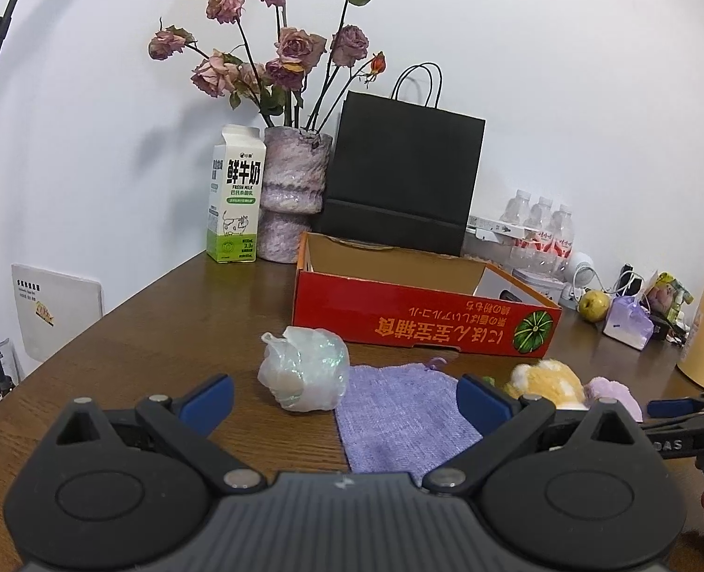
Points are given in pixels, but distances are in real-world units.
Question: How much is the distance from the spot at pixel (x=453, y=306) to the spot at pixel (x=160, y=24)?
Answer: It comes to 0.879m.

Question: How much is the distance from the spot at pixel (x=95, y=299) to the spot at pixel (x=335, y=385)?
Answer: Approximately 0.851m.

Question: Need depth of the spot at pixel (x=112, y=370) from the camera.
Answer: Roughly 0.236m.

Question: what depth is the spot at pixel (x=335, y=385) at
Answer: Maybe 0.237m.

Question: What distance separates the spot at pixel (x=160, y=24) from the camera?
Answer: Maybe 0.560m.

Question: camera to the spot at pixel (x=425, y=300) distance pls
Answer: 0.361m from the camera.

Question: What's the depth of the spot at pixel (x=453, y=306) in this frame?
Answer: It's roughly 0.367m from the lens.

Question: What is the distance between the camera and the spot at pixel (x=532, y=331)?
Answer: Looks like 0.393m.

